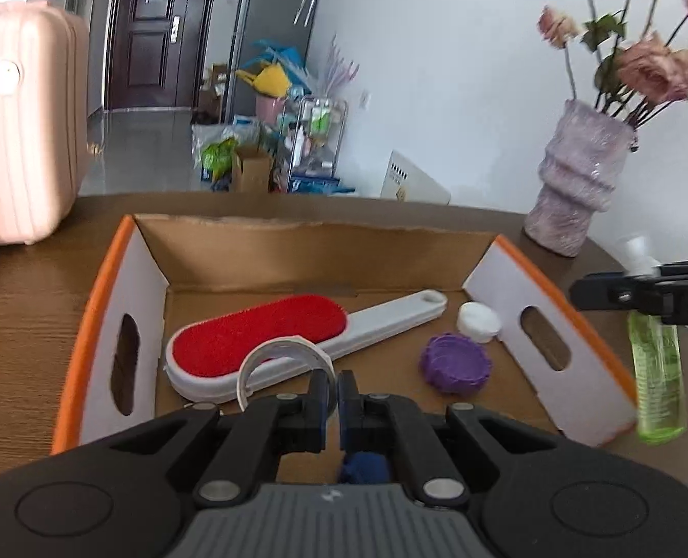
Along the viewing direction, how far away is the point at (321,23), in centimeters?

The point at (321,23) sits about 225.5 cm away.

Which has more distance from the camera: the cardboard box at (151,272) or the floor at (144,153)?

Looks like the floor.

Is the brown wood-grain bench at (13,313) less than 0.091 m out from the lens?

no

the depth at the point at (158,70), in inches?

The point at (158,70) sits about 140.8 in away.

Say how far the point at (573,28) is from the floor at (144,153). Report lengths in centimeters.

It's about 307.2 cm.

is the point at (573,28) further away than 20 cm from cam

yes

